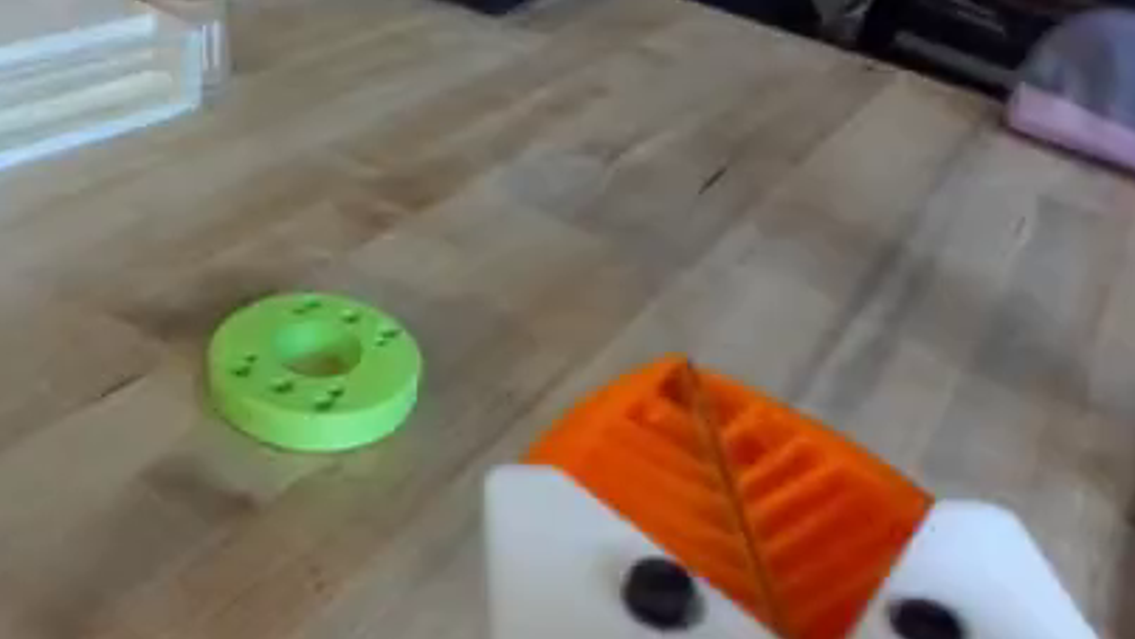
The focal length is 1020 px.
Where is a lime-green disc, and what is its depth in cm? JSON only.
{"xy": [311, 353], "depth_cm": 45.3}
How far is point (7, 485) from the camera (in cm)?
38.1
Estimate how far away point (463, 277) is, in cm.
53.6
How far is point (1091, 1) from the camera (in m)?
1.62
